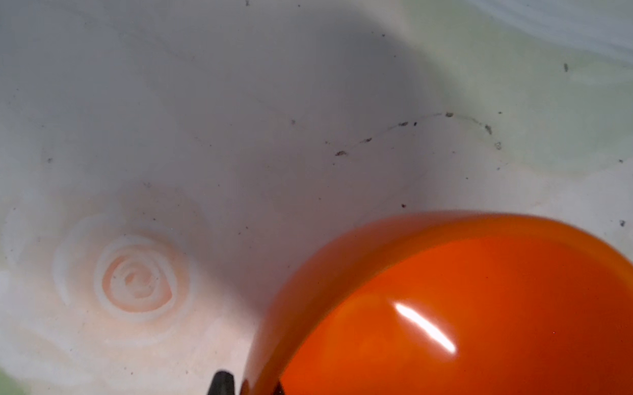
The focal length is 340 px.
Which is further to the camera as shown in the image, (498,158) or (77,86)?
(498,158)

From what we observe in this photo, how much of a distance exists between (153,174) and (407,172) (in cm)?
10.3

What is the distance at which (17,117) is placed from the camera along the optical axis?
0.096 meters

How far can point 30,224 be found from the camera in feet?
0.335

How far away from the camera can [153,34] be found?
0.355 feet

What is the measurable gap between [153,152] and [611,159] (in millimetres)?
212

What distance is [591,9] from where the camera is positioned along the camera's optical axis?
0.177 m

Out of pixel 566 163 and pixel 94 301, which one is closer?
pixel 94 301

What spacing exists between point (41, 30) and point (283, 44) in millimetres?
83

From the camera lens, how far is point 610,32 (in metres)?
0.183

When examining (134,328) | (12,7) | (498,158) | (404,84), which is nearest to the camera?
(12,7)

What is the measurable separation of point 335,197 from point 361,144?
23 mm

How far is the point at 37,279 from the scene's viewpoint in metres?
0.106

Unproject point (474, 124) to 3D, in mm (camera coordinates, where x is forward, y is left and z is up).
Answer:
(163, -65, 30)

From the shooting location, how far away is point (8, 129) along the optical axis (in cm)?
9.5

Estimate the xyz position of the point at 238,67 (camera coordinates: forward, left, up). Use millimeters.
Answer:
(121, 30, 45)

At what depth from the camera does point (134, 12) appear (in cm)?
10.5
